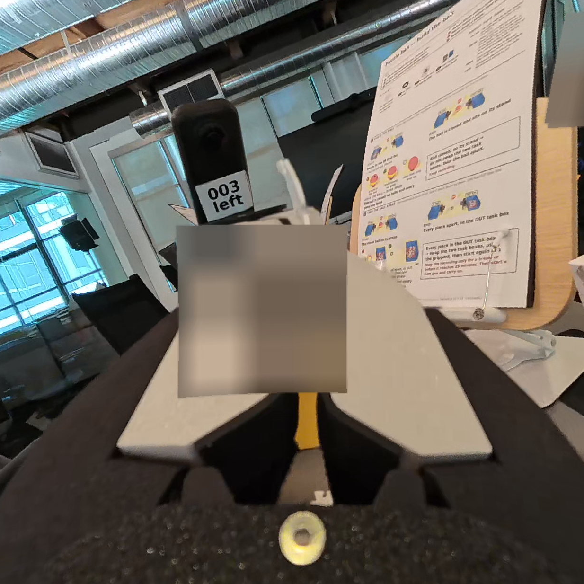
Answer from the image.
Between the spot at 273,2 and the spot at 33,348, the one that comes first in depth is the spot at 273,2.
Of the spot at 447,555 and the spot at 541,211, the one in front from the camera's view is the spot at 447,555.
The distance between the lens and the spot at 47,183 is 4.23 m.
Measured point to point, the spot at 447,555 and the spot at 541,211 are 0.39 m apart.
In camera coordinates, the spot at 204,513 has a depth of 0.05 m.
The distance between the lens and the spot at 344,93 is 4.70 m.
